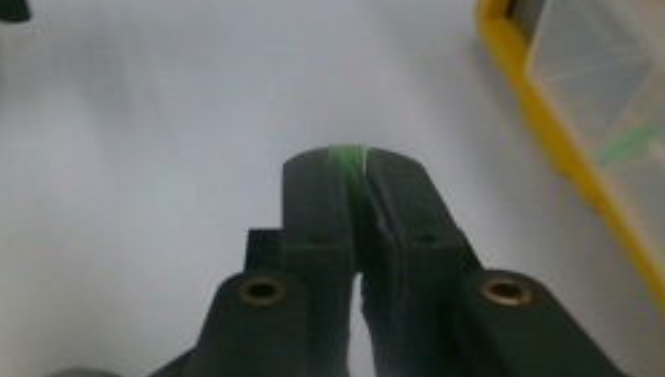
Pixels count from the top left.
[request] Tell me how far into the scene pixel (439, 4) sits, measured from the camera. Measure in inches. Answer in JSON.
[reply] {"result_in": 17.0}
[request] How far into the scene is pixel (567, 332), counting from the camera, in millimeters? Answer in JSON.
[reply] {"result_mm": 67}
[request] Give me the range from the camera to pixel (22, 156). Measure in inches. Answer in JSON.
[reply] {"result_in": 13.8}
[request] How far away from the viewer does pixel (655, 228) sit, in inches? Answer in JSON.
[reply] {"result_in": 7.5}
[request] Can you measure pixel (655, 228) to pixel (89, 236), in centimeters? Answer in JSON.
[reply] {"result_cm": 27.3}
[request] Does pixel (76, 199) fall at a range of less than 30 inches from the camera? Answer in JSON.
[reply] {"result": true}
